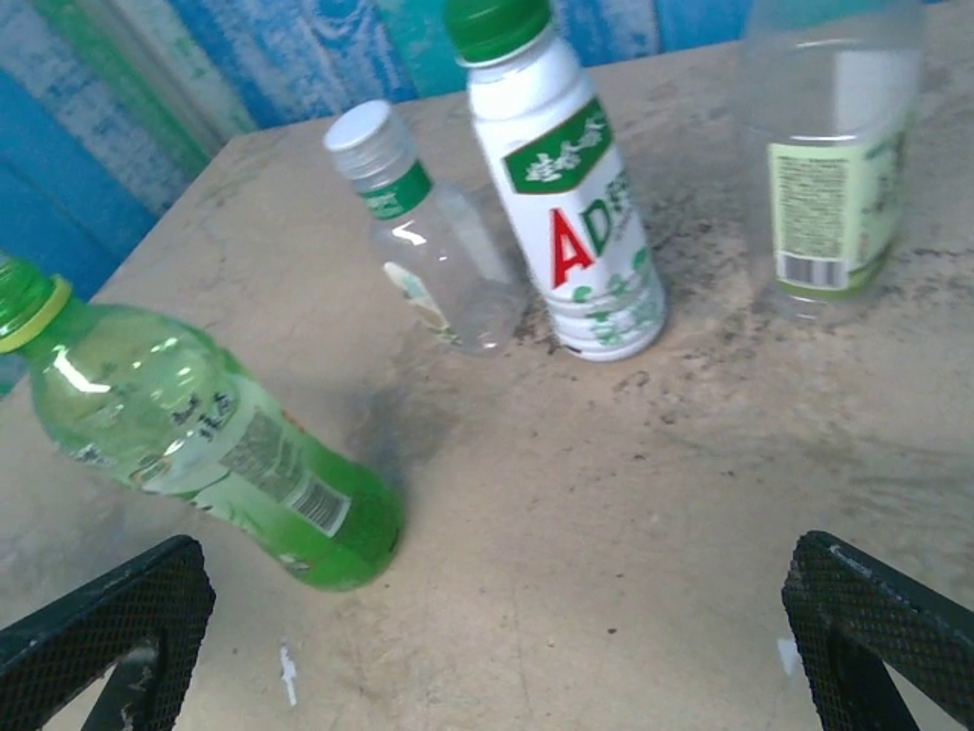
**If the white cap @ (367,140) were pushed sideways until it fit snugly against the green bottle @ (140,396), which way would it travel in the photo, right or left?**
left

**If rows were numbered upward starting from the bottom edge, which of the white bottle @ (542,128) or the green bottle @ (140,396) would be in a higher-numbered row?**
the white bottle

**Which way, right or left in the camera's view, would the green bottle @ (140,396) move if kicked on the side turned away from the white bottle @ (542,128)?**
right

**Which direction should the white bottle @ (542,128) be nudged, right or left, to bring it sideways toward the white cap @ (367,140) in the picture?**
left

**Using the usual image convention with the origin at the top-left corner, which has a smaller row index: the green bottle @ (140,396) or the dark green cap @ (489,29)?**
the dark green cap

